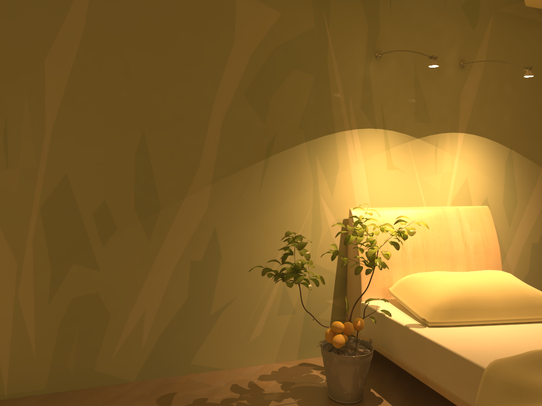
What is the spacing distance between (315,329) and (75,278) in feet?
4.47

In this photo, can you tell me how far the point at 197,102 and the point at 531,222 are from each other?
96.5 inches

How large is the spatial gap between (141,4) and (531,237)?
115 inches

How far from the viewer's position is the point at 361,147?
278cm

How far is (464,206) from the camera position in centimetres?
301

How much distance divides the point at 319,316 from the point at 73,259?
1.40 m

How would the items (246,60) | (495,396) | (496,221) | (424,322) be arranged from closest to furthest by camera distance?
(495,396) → (424,322) → (246,60) → (496,221)

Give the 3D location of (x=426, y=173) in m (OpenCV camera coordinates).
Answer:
(0.98, -0.19, 2.95)

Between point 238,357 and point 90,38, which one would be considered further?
point 238,357

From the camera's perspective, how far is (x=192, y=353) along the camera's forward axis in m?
2.53

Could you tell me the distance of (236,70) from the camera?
2494mm

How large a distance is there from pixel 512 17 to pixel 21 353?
138 inches

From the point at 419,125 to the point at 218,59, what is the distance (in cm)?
131

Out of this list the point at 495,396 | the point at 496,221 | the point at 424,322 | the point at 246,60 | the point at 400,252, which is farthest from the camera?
the point at 496,221

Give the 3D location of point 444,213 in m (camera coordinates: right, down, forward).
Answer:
(1.08, 0.07, 2.93)

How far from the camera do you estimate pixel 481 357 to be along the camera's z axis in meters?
1.86

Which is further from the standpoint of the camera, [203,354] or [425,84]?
[425,84]

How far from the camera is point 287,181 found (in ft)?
8.66

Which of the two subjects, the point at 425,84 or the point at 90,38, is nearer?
the point at 90,38

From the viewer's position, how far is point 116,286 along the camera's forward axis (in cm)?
237

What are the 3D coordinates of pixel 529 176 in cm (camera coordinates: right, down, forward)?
(178, -18, 324)

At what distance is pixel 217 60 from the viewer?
2455 millimetres

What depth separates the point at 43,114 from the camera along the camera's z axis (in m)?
2.20
